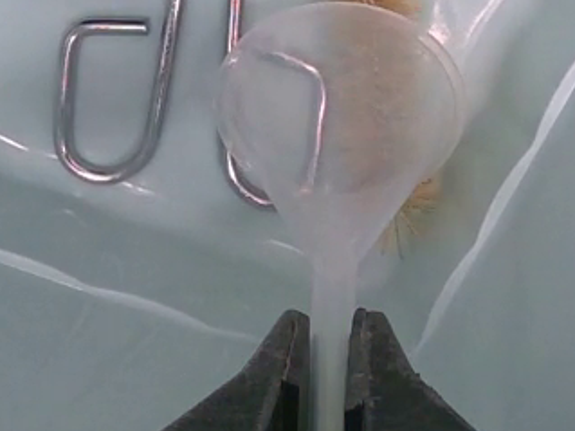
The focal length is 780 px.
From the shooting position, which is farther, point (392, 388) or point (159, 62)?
point (159, 62)

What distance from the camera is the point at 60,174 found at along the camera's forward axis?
0.237 meters

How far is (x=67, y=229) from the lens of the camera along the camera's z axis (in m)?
0.226

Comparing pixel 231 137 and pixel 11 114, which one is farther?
pixel 11 114

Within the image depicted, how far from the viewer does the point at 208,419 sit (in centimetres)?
9.2

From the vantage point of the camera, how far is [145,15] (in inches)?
8.70

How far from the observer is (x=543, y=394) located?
15.5cm

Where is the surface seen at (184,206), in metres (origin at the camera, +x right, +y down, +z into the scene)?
(-0.030, -0.003, 0.241)

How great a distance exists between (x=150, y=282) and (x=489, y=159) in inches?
3.94

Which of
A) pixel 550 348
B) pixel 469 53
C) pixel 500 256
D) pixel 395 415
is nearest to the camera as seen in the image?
pixel 395 415

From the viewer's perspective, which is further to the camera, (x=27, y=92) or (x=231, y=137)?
(x=27, y=92)

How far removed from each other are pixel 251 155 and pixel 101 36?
6.4 centimetres

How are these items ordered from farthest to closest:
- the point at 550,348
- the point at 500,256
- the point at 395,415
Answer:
1. the point at 500,256
2. the point at 550,348
3. the point at 395,415

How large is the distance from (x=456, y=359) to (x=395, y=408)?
0.110 m

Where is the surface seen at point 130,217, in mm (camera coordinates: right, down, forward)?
(-46, 1, 238)

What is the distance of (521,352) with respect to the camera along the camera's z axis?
0.169 meters

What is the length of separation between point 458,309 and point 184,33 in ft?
0.351

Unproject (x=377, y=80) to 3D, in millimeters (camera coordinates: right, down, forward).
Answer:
(22, -32, 188)

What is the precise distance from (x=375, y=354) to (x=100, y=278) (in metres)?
0.120

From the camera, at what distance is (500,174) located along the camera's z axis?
20.6 cm

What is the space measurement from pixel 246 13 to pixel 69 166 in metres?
0.068

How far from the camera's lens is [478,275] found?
0.665ft

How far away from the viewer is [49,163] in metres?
0.236
